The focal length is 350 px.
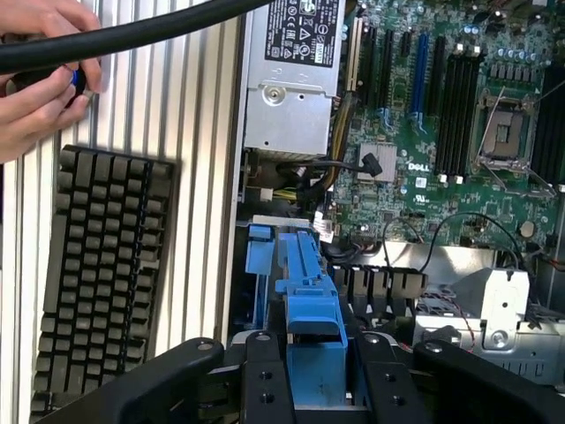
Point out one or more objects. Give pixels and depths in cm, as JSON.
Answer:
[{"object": "keyboard", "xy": [101, 265], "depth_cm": 39.7}]

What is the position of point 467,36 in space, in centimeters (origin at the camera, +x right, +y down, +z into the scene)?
(22.0, -21.3, 40.8)

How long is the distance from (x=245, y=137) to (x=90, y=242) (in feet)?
0.809

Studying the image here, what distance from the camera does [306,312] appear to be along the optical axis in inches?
4.58

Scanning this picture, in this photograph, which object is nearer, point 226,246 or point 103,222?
point 226,246

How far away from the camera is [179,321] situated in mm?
435

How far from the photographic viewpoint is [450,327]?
30.7 cm

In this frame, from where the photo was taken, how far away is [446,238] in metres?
0.435

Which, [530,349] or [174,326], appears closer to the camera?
[530,349]

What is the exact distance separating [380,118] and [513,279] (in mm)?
226

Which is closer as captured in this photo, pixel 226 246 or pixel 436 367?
pixel 436 367

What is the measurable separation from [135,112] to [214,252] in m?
0.191

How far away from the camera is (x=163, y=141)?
0.416 m

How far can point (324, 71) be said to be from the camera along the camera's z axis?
0.256m

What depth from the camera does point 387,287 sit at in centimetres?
35.8

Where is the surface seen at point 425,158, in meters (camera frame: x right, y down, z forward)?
(0.175, -0.070, 0.422)

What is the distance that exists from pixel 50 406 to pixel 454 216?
54.7cm

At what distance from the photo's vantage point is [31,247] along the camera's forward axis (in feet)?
1.365
